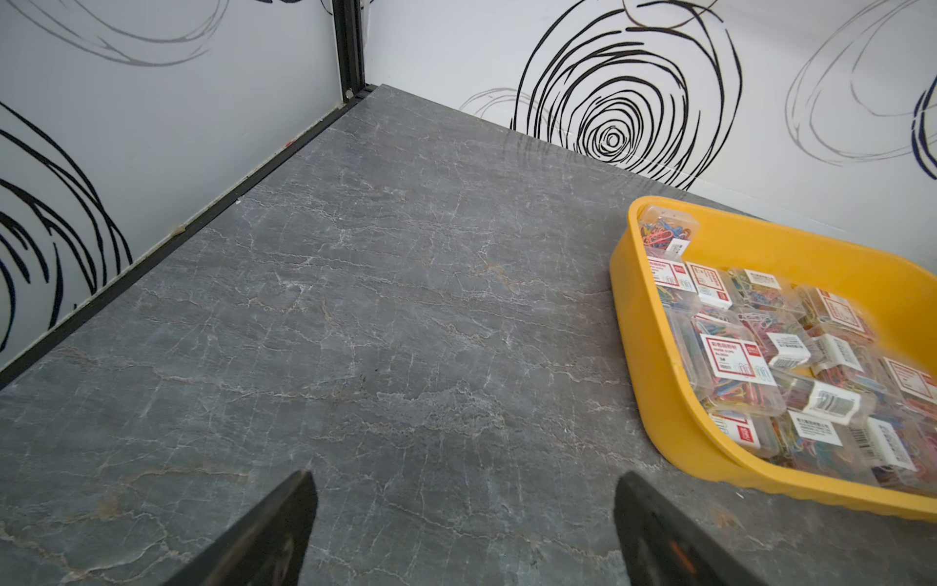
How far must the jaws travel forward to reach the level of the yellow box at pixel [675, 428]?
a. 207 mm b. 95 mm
b
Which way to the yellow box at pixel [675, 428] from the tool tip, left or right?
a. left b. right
b
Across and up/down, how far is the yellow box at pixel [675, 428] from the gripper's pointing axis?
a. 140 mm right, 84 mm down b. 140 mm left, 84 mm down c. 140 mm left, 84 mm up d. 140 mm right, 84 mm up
a
